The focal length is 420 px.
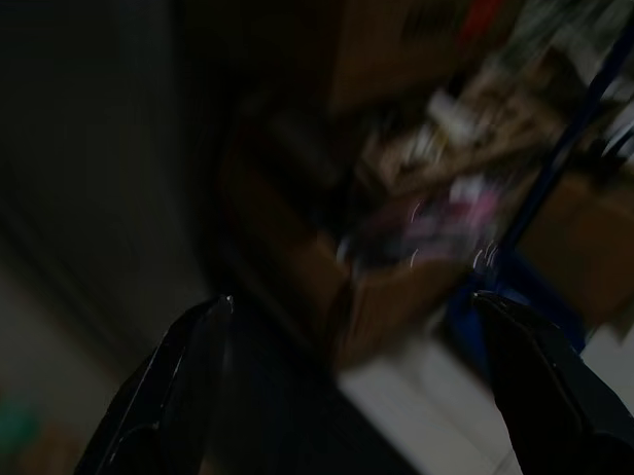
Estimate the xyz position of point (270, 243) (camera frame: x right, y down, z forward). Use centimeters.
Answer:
(-9.4, 1.1, 83.6)

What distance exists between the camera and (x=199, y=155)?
85.8 centimetres

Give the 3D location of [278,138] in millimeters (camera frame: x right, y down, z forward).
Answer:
(-73, -187, 785)

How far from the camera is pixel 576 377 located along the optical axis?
0.243ft

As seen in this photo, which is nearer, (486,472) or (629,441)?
(629,441)

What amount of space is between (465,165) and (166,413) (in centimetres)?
69.1

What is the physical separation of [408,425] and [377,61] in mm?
719

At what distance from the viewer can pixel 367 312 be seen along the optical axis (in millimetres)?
755

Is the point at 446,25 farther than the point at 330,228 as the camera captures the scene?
No

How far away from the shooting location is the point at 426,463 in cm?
83.1

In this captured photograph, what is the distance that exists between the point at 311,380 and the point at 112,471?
892 mm

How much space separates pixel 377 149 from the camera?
2.249 feet

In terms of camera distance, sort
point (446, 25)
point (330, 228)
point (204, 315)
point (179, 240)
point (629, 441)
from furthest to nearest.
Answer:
point (179, 240) → point (330, 228) → point (446, 25) → point (204, 315) → point (629, 441)

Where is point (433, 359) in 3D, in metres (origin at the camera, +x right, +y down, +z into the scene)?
(0.271, 0.283, 0.969)

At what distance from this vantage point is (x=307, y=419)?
86.1 centimetres

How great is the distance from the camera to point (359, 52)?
18.07 inches

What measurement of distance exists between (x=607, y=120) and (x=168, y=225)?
1034mm

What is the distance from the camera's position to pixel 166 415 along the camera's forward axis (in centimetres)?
7.0

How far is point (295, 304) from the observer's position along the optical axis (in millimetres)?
873

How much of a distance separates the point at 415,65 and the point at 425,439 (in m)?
0.72

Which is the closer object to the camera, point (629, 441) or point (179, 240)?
point (629, 441)

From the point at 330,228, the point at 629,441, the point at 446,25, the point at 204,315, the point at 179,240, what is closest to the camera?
the point at 629,441

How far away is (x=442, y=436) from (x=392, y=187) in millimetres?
554
